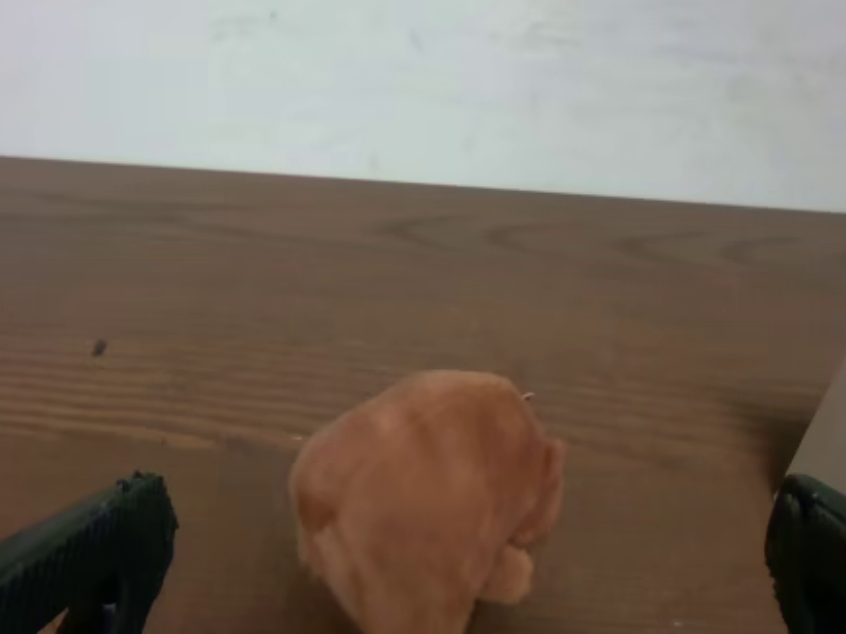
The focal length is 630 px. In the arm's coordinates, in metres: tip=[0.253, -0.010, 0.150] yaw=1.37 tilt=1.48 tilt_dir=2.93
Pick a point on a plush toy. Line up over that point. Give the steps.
Plush toy: pixel (424, 479)
Where the gripper would land: below the picture
Gap right in the picture ~ -0.004 m
Gap up in the picture ~ 0.085 m
Picture right, in the arm's axes = (cos(yaw), sin(yaw)) = (cos(1.37), sin(1.37)) = (0.199, 0.980)
Picture up, in the arm's axes = (-sin(yaw), cos(yaw)) = (-0.980, 0.199)
Move = gap right * picture right + gap up * picture up = -0.004 * (0.199, 0.980) + 0.085 * (-0.980, 0.199) = (-0.084, 0.013) m
Goal = tip + move = (0.253, -0.010) + (-0.084, 0.013) = (0.169, 0.003) m
Distance to move = sqrt((-0.084)**2 + 0.013**2) = 0.085 m
Lined up to begin with (within 0.02 m)? 0.085 >= 0.02, so no
